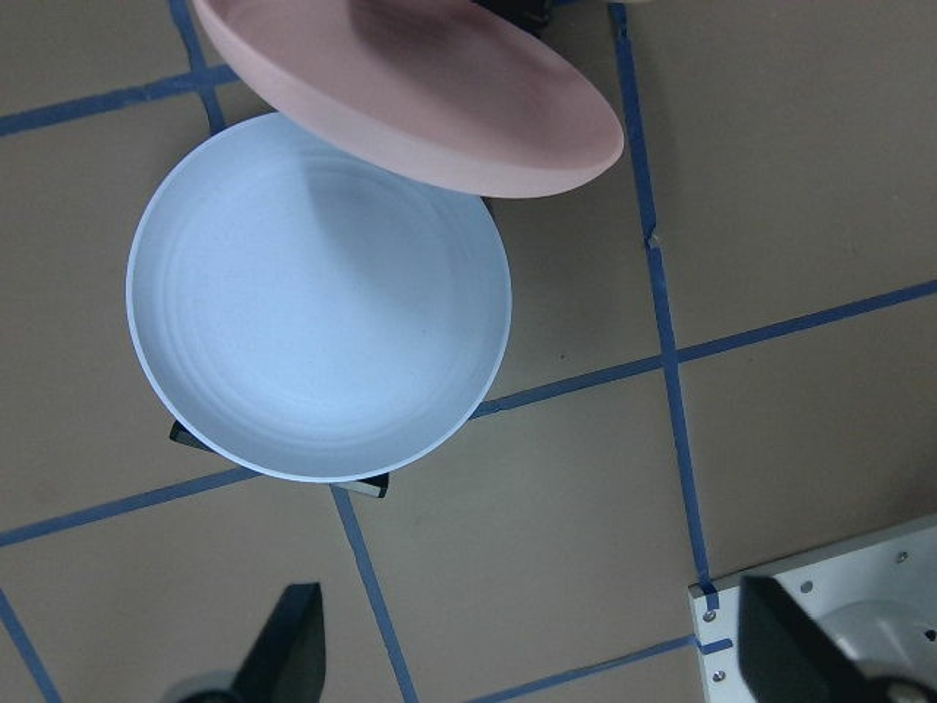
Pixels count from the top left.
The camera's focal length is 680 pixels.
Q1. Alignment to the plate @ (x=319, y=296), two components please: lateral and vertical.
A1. Left 105 millimetres and up 64 millimetres.

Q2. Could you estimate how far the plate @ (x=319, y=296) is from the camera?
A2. 403 millimetres.

